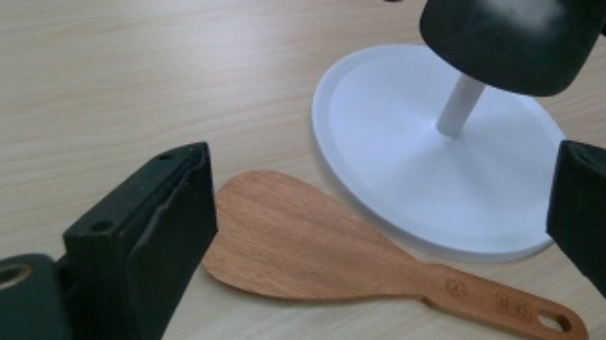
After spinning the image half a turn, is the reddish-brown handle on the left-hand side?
yes
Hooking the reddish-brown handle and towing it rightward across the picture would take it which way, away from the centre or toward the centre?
away from the centre
